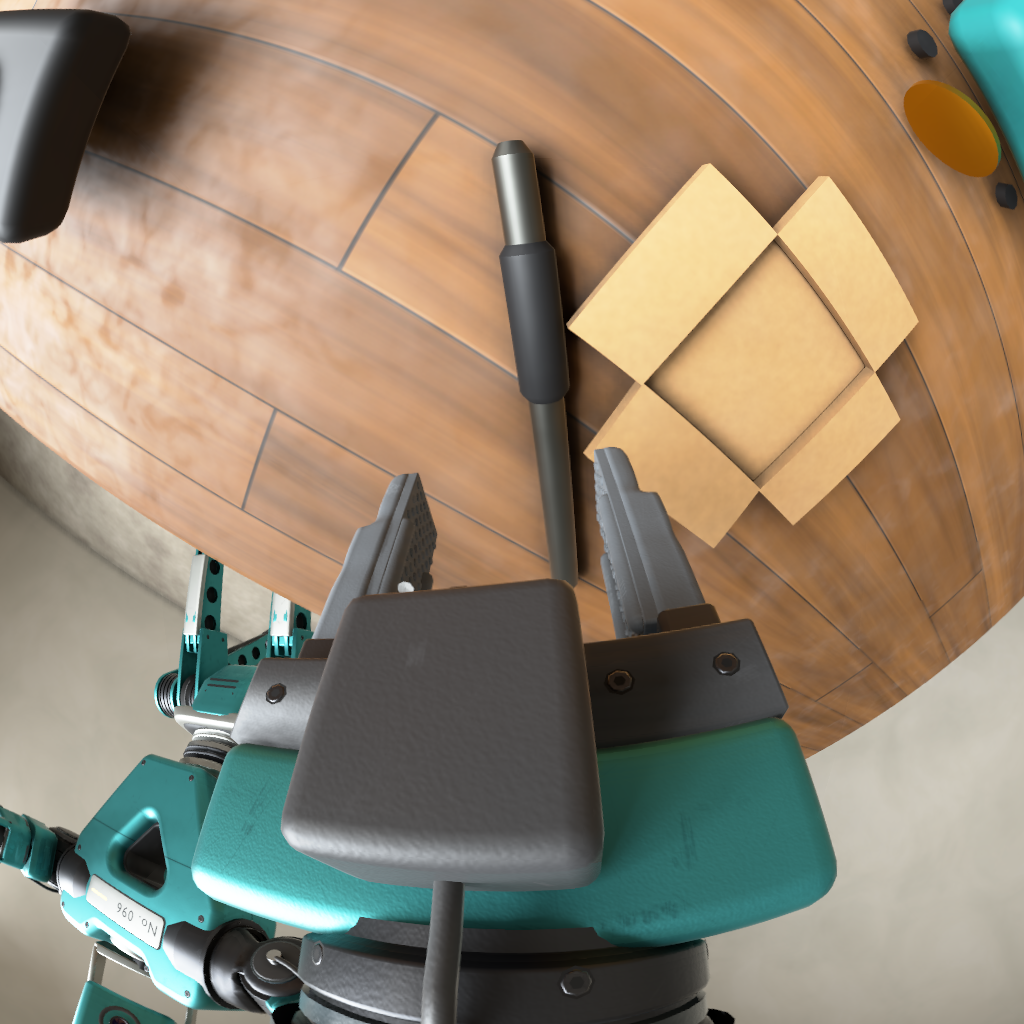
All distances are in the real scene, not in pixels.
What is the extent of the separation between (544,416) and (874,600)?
335 millimetres

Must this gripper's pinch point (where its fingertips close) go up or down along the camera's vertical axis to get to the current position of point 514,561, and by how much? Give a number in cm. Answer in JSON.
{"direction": "down", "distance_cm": 3.6}

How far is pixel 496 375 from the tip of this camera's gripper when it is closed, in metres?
0.068

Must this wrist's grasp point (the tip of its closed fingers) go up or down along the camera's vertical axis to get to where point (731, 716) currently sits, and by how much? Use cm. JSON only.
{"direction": "down", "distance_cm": 3.6}

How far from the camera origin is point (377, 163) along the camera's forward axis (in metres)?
0.139

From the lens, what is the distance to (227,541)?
262 mm

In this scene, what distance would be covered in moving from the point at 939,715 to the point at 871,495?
6.219ft

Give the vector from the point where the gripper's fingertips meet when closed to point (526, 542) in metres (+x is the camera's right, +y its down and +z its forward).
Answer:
(0.009, 0.024, 0.098)

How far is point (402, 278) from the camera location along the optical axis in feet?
0.557

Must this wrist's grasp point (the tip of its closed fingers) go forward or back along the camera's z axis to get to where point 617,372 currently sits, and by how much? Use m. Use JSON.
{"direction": "forward", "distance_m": 0.037}

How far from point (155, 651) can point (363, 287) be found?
1.983 m

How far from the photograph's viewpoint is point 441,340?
7.37 inches

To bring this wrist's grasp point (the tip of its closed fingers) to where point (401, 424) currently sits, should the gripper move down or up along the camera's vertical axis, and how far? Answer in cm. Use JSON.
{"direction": "up", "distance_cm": 3.6}

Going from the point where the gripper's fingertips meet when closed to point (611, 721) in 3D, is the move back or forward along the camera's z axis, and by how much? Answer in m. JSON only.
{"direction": "back", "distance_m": 0.098}

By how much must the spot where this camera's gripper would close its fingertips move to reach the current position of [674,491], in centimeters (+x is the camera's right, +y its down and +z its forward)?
(7.7, -0.3, 4.5)

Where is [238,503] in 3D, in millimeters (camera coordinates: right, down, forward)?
(-168, -5, 243)

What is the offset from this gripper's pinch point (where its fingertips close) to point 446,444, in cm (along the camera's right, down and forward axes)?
(-3.2, -2.7, 6.1)

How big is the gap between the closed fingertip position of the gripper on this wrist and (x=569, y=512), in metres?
0.074

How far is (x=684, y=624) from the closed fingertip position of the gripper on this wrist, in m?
0.088

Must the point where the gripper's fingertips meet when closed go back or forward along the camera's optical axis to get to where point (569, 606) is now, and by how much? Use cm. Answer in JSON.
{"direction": "back", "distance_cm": 10.6}
